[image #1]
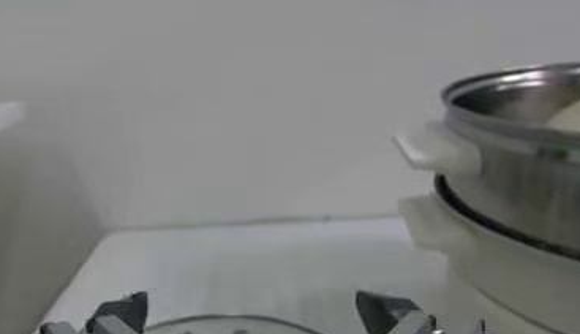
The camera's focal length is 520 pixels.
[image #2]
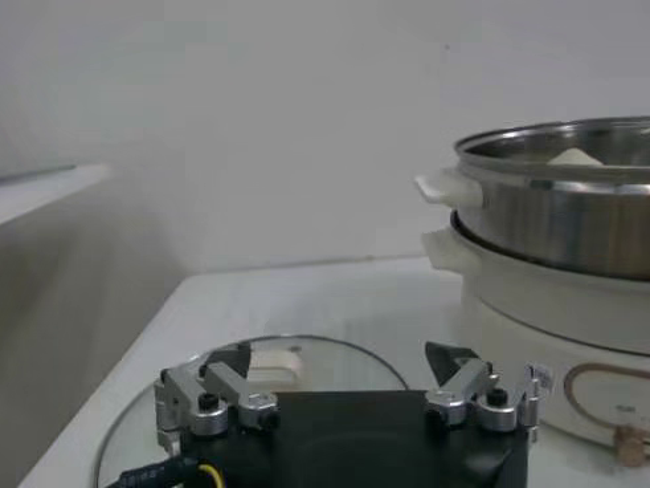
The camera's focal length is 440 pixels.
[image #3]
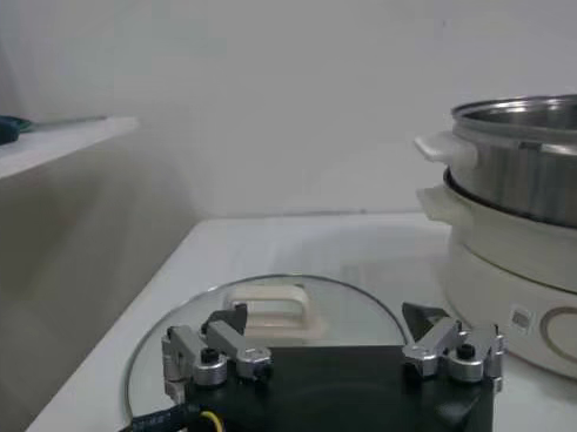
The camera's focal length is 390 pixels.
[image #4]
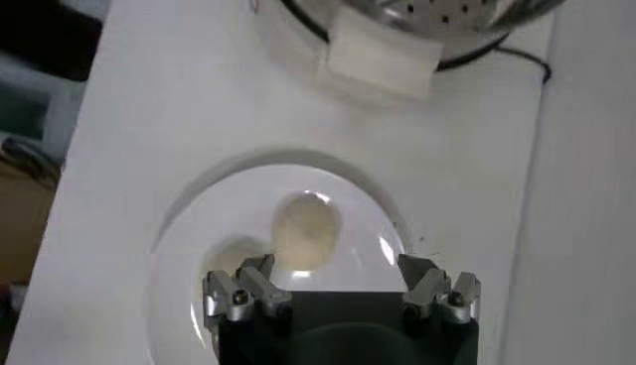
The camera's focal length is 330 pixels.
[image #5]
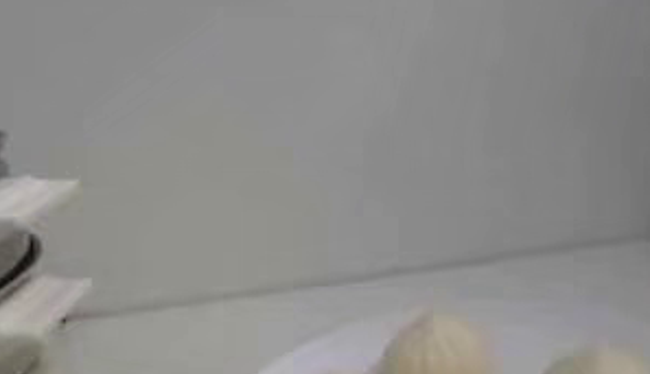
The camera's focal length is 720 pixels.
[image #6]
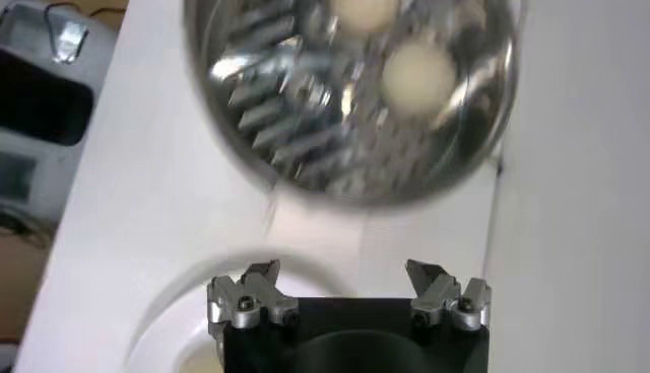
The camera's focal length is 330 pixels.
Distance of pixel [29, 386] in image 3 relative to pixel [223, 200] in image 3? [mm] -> 725 mm.
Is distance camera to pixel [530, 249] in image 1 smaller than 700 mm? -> Yes.
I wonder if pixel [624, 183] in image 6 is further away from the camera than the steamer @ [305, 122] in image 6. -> Yes.
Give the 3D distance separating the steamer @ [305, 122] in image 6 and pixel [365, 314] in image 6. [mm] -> 222 mm.
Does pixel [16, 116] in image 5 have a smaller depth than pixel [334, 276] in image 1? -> No.
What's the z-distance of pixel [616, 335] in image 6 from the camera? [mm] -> 495 mm.
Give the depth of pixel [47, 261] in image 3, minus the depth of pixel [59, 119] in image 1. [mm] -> 150 mm.
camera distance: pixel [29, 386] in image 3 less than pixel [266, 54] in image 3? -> No.
